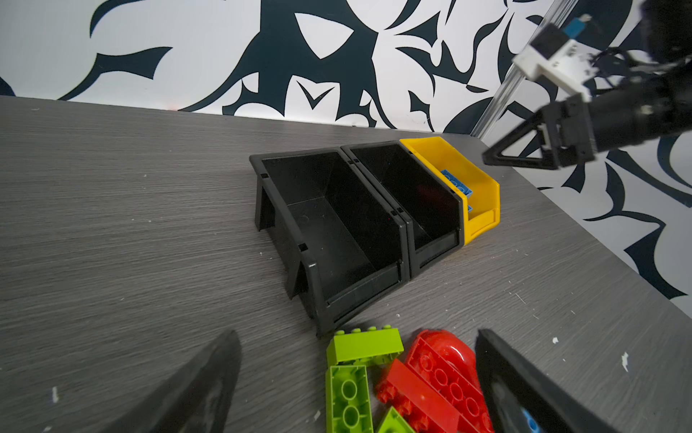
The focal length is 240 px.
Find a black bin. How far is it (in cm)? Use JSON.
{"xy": [337, 230], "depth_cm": 33.2}
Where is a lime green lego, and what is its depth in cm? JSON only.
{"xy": [349, 417], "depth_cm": 18.6}
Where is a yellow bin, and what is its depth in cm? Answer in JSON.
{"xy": [431, 149], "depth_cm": 47.2}
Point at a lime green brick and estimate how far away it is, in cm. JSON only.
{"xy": [393, 417], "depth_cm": 19.4}
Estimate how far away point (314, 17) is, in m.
0.444
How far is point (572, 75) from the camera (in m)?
0.271
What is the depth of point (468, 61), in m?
0.653
